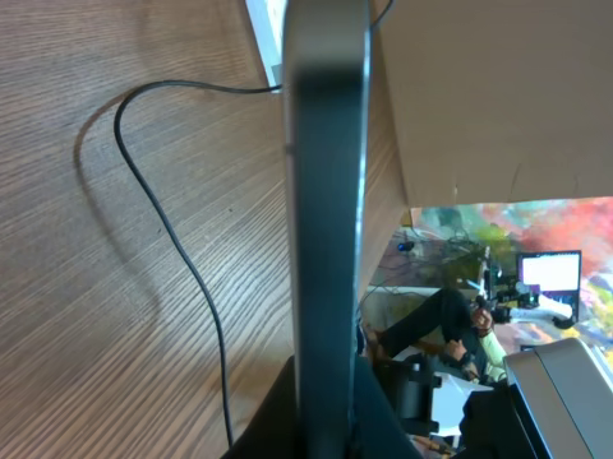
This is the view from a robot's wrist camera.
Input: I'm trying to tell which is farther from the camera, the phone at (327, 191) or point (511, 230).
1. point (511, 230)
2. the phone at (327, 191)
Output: 1
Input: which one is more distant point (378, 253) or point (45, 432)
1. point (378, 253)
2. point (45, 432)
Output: 1
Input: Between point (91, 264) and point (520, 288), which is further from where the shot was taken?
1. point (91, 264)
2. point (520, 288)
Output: 2
